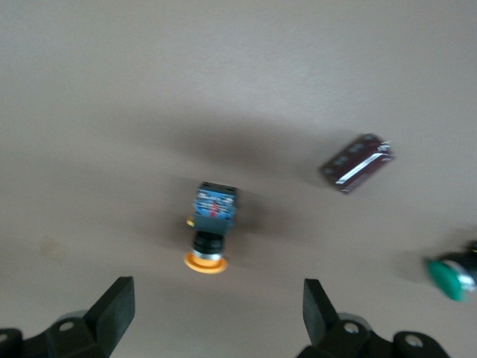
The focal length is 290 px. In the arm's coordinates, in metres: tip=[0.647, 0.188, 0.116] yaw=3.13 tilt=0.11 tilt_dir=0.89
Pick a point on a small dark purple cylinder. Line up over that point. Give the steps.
Small dark purple cylinder: at (356, 162)
Spot straight below the gripper: (236, 216)
Offset right in the image ≈ 0.103 m
Offset up in the image ≈ 0.055 m
Image right, in the arm's axes = (cos(yaw), sin(yaw)) = (cos(3.13), sin(3.13)) = (-1.000, 0.012)
Image up, in the arm's axes = (-sin(yaw), cos(yaw)) = (-0.012, -1.000)
Move = offset right * image right + offset up * image up = 0.103 * (-1.000, 0.012) + 0.055 * (-0.012, -1.000) = (-0.104, -0.054) m
Goal = tip + move = (0.647, 0.188) + (-0.104, -0.054) = (0.543, 0.134) m
Distance to move = sqrt((-0.104)^2 + (-0.054)^2) = 0.117 m
Lined up to begin with (within 0.02 m)? 0.117 >= 0.02, so no
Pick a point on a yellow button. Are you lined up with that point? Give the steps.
Yellow button: at (212, 227)
Spot straight below the gripper: (236, 216)
Offset right in the image ≈ -0.020 m
Offset up in the image ≈ -0.001 m
Image right, in the arm's axes = (cos(yaw), sin(yaw)) = (cos(3.13), sin(3.13)) = (-1.000, 0.012)
Image up, in the arm's axes = (-sin(yaw), cos(yaw)) = (-0.012, -1.000)
Move = offset right * image right + offset up * image up = -0.020 * (-1.000, 0.012) + (-0.001) * (-0.012, -1.000) = (0.020, 0.001) m
Goal = tip + move = (0.647, 0.188) + (0.020, 0.001) = (0.667, 0.189) m
Distance to move = sqrt(0.020^2 + 0.001^2) = 0.02002 m
Lined up (within 0.02 m)? 0.02002 >= 0.02, so no
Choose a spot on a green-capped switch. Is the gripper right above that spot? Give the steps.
Green-capped switch: at (450, 274)
Spot straight below the gripper: (236, 216)
Offset right in the image ≈ 0.196 m
Offset up in the image ≈ -0.048 m
Image right, in the arm's axes = (cos(yaw), sin(yaw)) = (cos(3.13), sin(3.13)) = (-1.000, 0.012)
Image up, in the arm's axes = (-sin(yaw), cos(yaw)) = (-0.012, -1.000)
Move = offset right * image right + offset up * image up = 0.196 * (-1.000, 0.012) + (-0.048) * (-0.012, -1.000) = (-0.195, 0.050) m
Goal = tip + move = (0.647, 0.188) + (-0.195, 0.050) = (0.452, 0.238) m
Distance to move = sqrt((-0.195)^2 + 0.050^2) = 0.201 m
Lined up (within 0.02 m)? 0.201 >= 0.02, so no
